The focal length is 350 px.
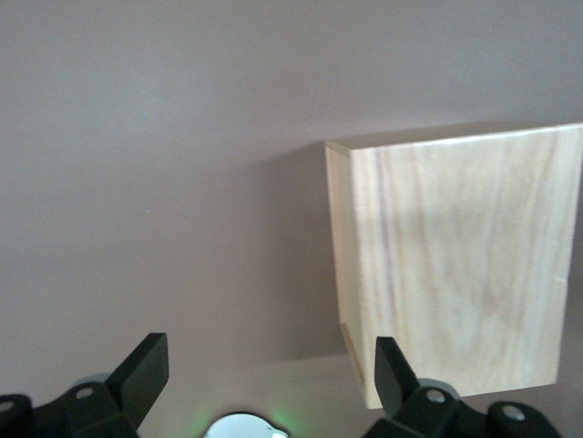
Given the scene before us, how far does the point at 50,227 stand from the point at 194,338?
12.30 inches

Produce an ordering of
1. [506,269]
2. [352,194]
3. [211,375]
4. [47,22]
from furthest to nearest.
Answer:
[211,375]
[47,22]
[506,269]
[352,194]

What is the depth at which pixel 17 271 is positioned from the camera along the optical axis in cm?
60.6

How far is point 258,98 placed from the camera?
549mm

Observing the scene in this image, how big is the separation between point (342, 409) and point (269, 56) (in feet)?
2.229

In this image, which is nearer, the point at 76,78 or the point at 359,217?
the point at 359,217

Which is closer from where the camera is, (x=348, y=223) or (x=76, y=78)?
(x=348, y=223)

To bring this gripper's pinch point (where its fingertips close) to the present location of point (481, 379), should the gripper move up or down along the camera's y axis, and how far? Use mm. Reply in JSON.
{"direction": "down", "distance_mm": 146}

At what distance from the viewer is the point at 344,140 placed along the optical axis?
527 millimetres

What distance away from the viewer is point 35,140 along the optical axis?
0.548 m

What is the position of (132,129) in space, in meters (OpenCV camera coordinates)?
(-0.254, -0.147, 0.552)

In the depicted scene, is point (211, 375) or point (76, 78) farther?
point (211, 375)

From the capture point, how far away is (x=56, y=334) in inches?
25.31

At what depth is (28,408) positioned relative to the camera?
0.099 meters

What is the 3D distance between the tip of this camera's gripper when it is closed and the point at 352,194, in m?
0.258

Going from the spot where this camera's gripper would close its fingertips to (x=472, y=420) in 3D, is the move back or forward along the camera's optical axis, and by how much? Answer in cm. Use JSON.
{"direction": "back", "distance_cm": 6.3}

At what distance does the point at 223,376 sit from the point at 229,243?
27.6cm

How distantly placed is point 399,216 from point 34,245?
0.596m

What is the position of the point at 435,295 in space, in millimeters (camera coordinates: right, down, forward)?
(172, 88, 427)

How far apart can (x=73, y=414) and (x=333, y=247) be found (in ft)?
1.775

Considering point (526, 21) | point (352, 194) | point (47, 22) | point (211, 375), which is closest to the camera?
point (352, 194)

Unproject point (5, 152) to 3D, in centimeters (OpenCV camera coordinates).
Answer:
(-45.5, -11.0, 55.1)

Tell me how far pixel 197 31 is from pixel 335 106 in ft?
0.769

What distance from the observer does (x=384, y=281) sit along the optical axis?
417 millimetres

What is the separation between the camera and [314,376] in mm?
698

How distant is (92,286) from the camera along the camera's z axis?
621 mm

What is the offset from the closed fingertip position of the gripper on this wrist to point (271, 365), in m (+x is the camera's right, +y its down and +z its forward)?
(-0.033, 0.215, 0.521)
